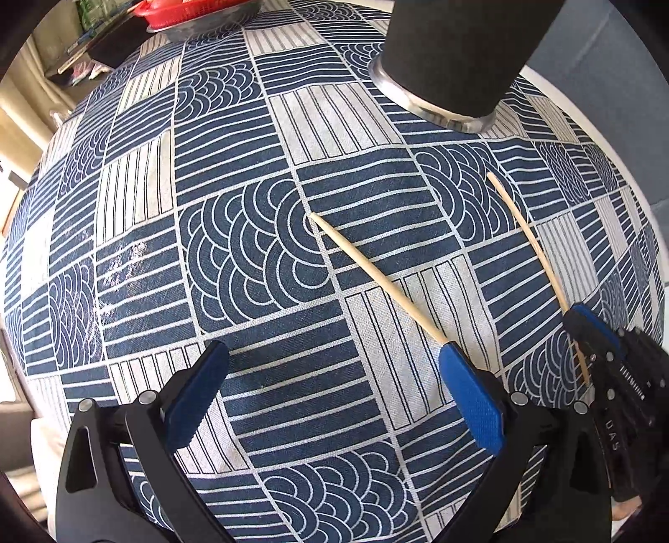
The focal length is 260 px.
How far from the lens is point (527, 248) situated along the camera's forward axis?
0.137 m

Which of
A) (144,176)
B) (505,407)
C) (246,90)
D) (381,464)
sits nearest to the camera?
(505,407)

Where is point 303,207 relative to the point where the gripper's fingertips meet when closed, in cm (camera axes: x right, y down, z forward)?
(-1.6, -6.8, 0.1)

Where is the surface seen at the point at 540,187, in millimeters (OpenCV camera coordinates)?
(170, -69, 153)

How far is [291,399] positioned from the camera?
11.0 cm

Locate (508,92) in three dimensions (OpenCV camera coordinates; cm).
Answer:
(19.5, -20.0, 18.4)

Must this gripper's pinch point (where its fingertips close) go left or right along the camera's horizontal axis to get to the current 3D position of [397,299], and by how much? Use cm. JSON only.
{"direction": "right", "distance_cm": 3.1}

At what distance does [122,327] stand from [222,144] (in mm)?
129

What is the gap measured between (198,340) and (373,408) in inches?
3.63

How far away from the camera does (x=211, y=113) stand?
146 millimetres

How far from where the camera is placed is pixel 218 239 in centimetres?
12.5

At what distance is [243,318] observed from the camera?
11.8 cm

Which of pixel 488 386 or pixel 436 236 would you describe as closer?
pixel 488 386

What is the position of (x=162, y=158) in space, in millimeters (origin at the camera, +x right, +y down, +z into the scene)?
(-117, -77, 135)

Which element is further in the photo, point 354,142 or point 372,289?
point 354,142

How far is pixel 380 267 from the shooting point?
0.417 ft

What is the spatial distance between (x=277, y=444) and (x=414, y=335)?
8.8 centimetres

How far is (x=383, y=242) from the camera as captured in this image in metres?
0.131

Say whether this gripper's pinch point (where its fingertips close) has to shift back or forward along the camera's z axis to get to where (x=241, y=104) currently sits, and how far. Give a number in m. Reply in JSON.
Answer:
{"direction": "forward", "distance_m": 0.019}

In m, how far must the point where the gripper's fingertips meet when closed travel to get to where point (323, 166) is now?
0.096

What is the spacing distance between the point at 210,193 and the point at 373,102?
12.8 cm

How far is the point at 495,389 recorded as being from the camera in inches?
2.76

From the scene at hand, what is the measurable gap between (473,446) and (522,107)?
0.318 m

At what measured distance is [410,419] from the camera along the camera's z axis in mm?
110

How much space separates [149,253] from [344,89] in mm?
174

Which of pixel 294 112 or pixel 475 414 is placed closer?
pixel 475 414

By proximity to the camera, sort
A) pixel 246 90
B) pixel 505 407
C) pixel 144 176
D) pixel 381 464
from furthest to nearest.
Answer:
1. pixel 246 90
2. pixel 144 176
3. pixel 381 464
4. pixel 505 407
